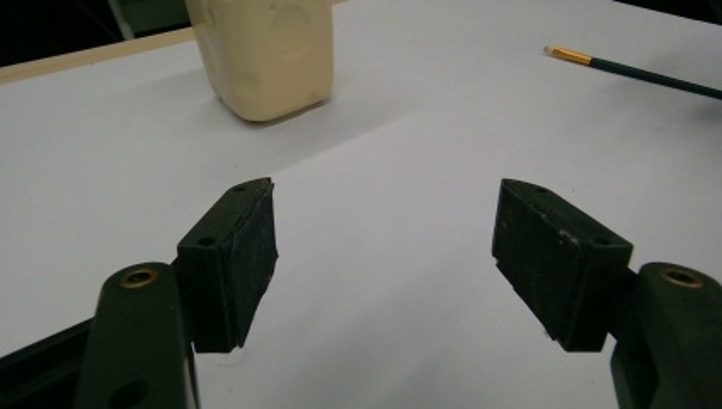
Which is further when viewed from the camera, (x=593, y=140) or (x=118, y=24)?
(x=118, y=24)

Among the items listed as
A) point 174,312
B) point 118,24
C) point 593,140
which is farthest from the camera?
point 118,24

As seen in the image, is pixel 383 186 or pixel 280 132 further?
pixel 280 132

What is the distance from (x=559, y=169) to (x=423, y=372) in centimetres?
16.7

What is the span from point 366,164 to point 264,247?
155mm

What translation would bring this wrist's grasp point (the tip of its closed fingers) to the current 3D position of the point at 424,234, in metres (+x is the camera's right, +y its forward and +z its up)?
(0.025, 0.089, -0.014)

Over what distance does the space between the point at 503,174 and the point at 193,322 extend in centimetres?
20.9

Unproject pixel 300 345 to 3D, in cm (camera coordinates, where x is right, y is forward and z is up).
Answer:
(-2.5, 15.6, -5.9)

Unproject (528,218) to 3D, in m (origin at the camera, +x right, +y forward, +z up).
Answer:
(0.041, 0.090, -0.004)

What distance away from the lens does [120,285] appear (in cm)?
6.7

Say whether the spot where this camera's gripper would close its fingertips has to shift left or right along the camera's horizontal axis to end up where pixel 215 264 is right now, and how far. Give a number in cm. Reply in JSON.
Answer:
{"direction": "left", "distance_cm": 3.8}

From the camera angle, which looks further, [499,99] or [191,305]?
[499,99]

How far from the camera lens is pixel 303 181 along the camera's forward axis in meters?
0.230

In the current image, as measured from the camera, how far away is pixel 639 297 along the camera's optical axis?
6.8 centimetres

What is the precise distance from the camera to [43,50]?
1.375 metres

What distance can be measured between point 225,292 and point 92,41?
1.992 metres

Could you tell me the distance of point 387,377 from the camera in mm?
147

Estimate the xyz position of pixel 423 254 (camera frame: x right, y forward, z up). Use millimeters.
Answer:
(32, 191, -26)

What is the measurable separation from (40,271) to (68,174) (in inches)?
3.14

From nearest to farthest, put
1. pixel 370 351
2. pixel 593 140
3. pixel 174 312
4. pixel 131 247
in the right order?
pixel 174 312
pixel 370 351
pixel 131 247
pixel 593 140

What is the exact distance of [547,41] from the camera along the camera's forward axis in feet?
1.295

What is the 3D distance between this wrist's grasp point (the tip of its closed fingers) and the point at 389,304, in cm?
7.4

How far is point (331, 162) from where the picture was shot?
24.5 centimetres

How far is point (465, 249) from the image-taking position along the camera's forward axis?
19.4 centimetres

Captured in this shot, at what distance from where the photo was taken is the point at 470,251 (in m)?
0.192

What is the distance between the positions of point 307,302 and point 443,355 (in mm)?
64

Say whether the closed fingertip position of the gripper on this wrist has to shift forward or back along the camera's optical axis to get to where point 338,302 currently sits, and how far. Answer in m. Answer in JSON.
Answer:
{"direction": "forward", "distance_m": 0.059}
